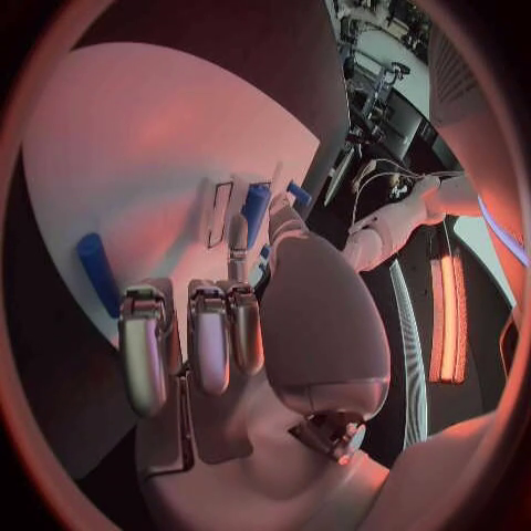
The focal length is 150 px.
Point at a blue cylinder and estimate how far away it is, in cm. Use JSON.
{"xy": [259, 196], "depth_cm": 13.1}
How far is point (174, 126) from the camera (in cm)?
6.2
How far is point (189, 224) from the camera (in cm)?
11.6
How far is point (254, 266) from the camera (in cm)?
34.0
